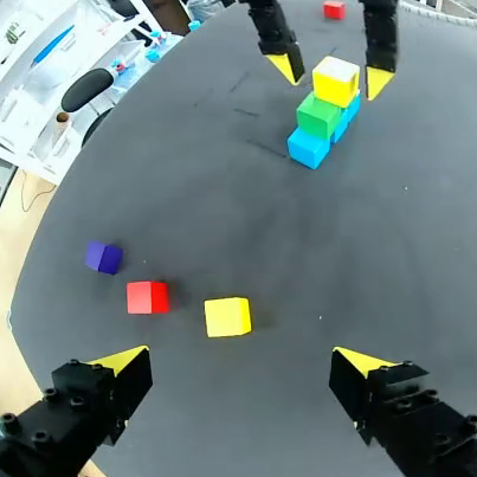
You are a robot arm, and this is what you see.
Question: Wiping the photo from its left edge toward its right edge, which gets reached sooner, the red cube @ (147,296) or the yellow cube @ (229,314)?
Answer: The red cube.

Question: If I put my fingers on the left side of the red cube @ (147,296), from the camera's view, are they between the red cube @ (147,296) and the green cube @ (317,117)?
Answer: No.

Question: Printed on a clear overhead transparency and flipped over, which side of the green cube @ (317,117) would the purple cube @ (102,257) show up on, left or right?
Answer: Right.

Question: If the camera swivels sideways, in which direction, right or left, does the purple cube @ (102,257) get centred before it is lost?
Answer: Left.

